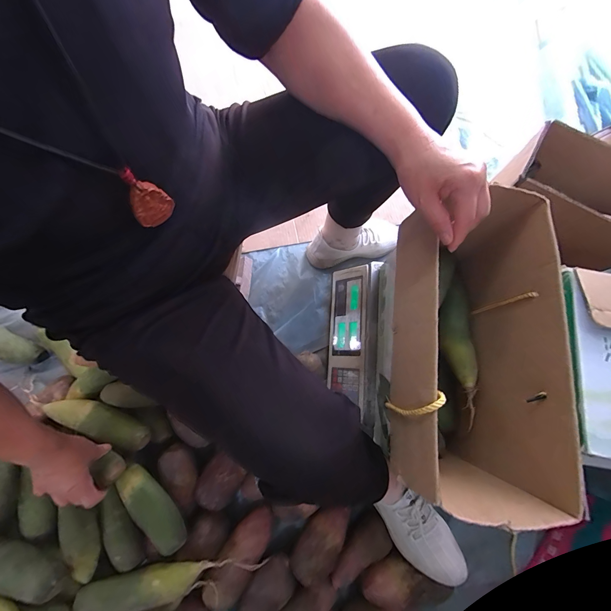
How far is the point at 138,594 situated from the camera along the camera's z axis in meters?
0.468

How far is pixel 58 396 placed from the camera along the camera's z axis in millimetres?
589

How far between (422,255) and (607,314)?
28.1cm

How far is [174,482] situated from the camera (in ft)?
1.775

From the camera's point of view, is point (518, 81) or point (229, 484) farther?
point (518, 81)

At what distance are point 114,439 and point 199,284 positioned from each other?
381 mm

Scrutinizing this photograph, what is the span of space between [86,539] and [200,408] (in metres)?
0.402

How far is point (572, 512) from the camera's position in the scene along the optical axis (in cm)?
28.1

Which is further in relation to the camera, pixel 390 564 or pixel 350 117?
pixel 390 564

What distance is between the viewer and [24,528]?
477 mm

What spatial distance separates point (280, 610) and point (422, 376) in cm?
53.8

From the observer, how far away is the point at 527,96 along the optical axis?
0.974 meters

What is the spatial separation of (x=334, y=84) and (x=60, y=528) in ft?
2.509

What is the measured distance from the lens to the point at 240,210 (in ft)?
1.309

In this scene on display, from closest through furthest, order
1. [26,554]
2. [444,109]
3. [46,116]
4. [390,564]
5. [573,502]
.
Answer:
[46,116] → [573,502] → [444,109] → [26,554] → [390,564]

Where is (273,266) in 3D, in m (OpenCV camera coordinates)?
(-0.082, -0.099, 0.730)

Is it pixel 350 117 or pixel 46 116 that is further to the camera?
pixel 350 117

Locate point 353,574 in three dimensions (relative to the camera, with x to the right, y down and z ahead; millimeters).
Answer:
(86, 487, 523)

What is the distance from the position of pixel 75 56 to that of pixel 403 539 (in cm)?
72.2

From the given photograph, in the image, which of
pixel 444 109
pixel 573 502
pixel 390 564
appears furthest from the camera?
pixel 390 564

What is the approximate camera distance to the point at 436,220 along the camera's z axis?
30.6cm

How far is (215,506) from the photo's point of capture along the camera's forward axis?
540mm

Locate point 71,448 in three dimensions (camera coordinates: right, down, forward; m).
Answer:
(-0.332, 0.203, 0.409)
